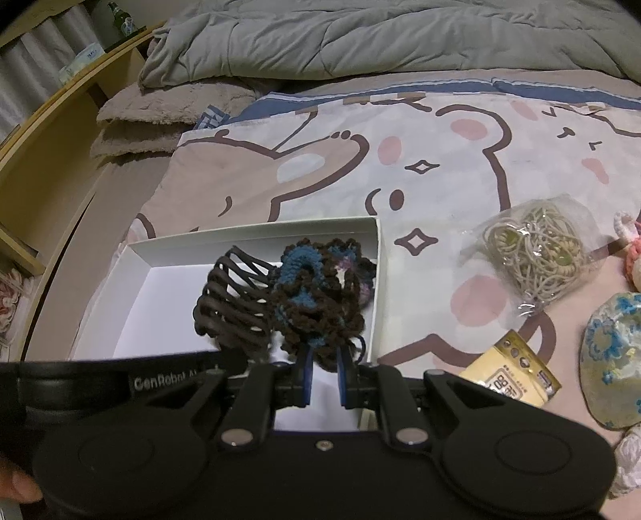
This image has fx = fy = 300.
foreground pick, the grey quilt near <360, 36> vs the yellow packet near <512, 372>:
the yellow packet
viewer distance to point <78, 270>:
439mm
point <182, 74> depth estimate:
459mm
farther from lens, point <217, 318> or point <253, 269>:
point <253, 269>
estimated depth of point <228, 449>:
51mm
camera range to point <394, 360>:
200mm
